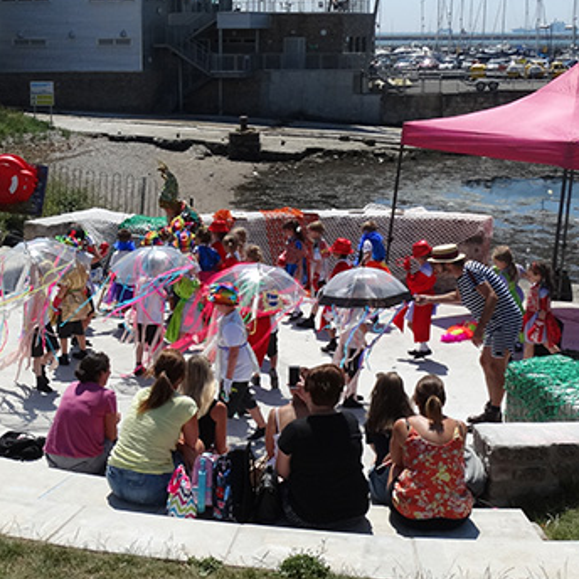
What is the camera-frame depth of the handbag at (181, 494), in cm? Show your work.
Edge pixels: (182, 464), (178, 518)
Real size across the line of sight ≈ 33.7 cm
Apparent size = √((182 - 178)² + (518 - 464)²) = 54 px
Focal length ≈ 1050 px
Distance = focal length × real size / apparent size = 1050 × 33.7 / 54 = 655.3 cm
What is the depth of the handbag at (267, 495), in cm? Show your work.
Edge pixels: (268, 466), (268, 524)
Real size across the line of sight ≈ 36.5 cm
Apparent size = 524 - 466 = 58 px
Distance = focal length × real size / apparent size = 1050 × 36.5 / 58 = 660.8 cm
